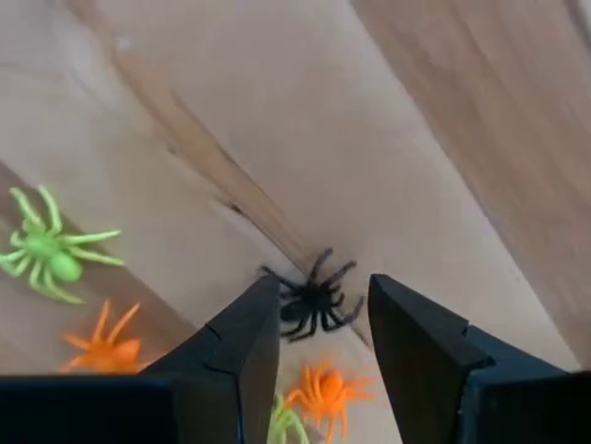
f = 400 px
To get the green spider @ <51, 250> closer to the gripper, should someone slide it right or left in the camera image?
Right.

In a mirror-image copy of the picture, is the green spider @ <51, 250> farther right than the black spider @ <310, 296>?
Yes.

